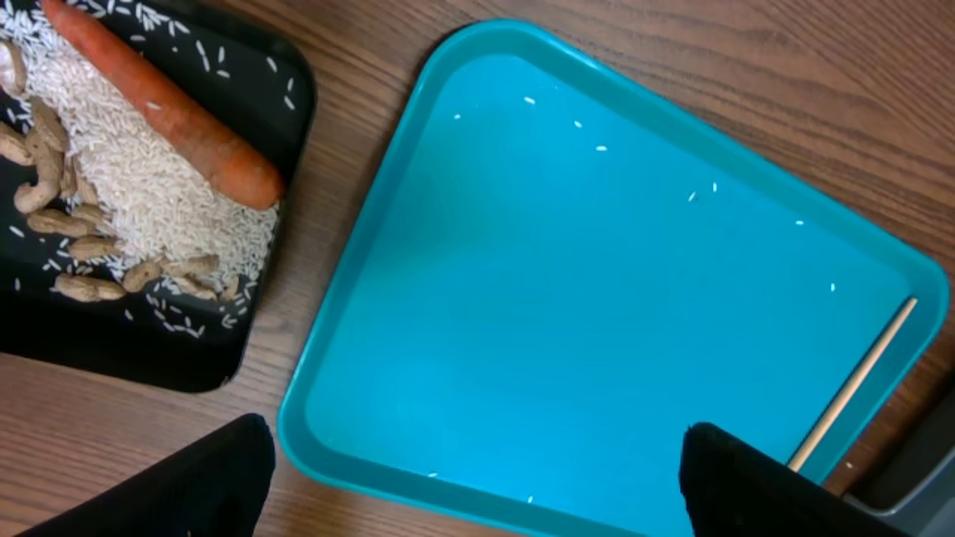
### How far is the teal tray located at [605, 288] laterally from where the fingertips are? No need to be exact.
Right by 0.08 metres.

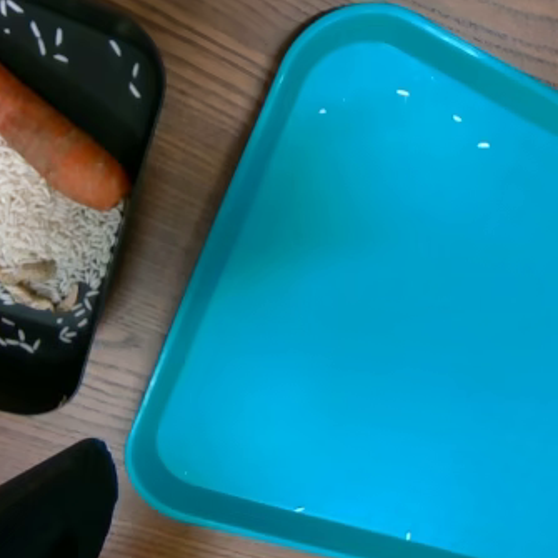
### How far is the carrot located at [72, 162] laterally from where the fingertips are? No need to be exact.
Left by 0.12 metres.

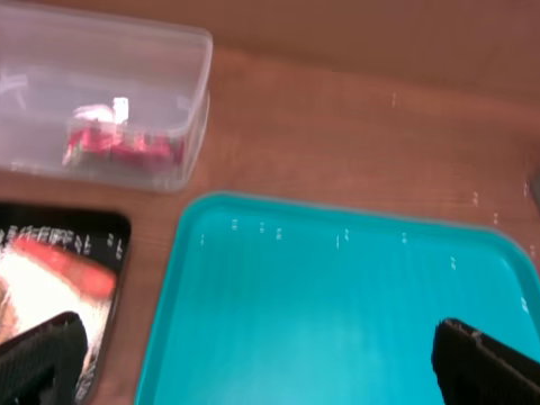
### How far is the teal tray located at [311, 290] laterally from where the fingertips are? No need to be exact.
Right by 0.05 metres.

